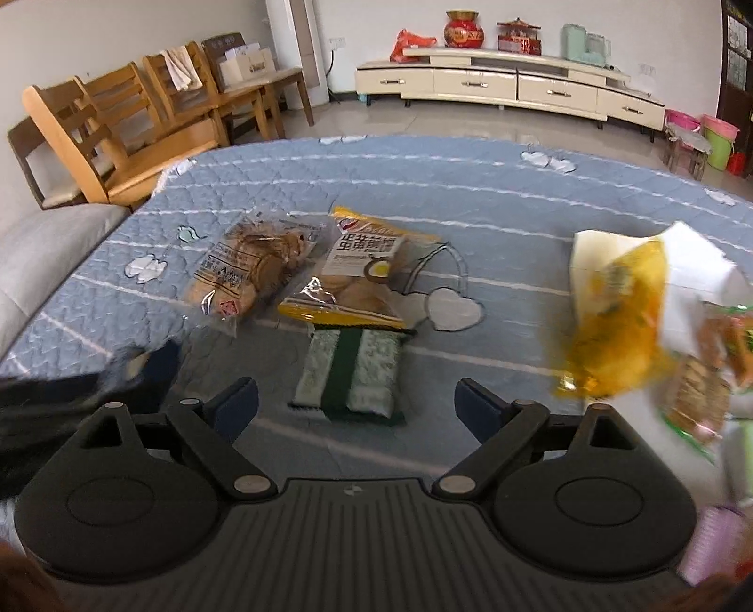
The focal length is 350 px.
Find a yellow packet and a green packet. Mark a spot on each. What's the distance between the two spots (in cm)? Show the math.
Yellow packet: at (615, 353), depth ≈ 12.9 cm
Green packet: at (348, 379), depth ≈ 15.9 cm
Gap in the image plane ≈ 12.3 cm
Depth gap = 15.9 − 12.9 = 3.0 cm
Total distance = √(gap in the image plane² + depth gap²) = √(12.3² + 3.0²) = 12.7 cm
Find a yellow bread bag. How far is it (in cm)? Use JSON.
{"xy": [346, 290], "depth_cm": 18.6}
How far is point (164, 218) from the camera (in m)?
0.36
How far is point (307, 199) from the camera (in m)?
0.33
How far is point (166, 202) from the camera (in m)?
0.39
